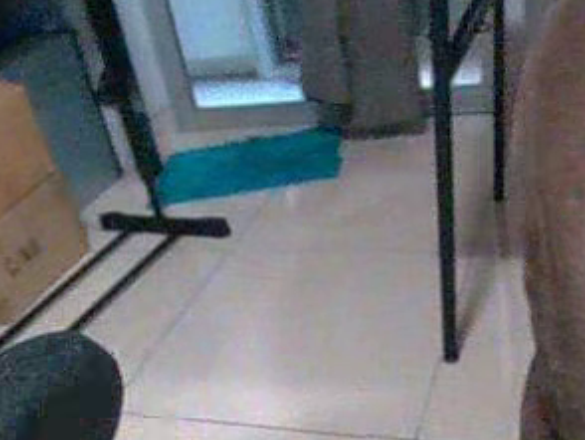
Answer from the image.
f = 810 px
Of the pair pixel (x=68, y=425) and pixel (x=528, y=427), the one farther out is pixel (x=528, y=427).
Depth comparison of pixel (x=558, y=64) and pixel (x=448, y=295): the farther is pixel (x=448, y=295).
In this image, the depth of pixel (x=438, y=417) is roughly 123.6 cm.
Comparing pixel (x=542, y=389) with pixel (x=80, y=389), the nearer to the camera is pixel (x=80, y=389).
The vector from pixel (x=80, y=389) to pixel (x=528, y=427) has a length of 74.6 cm.
